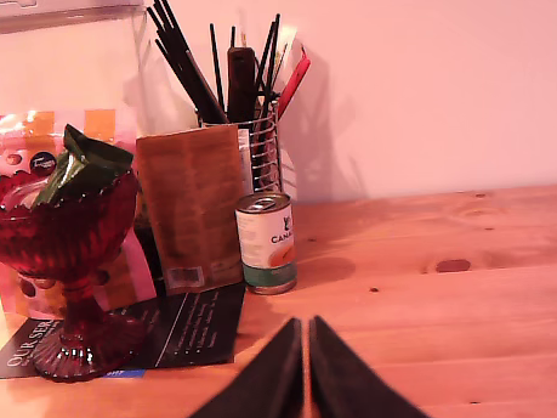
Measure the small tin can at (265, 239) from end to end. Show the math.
True size ≈ 10.1 cm
Edge pixels: (261, 192), (271, 293)
Apparent size = √((271 − 261)² + (293 − 192)²) = 101 px
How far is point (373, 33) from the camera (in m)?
0.679
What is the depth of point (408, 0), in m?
0.664
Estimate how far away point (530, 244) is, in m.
0.582
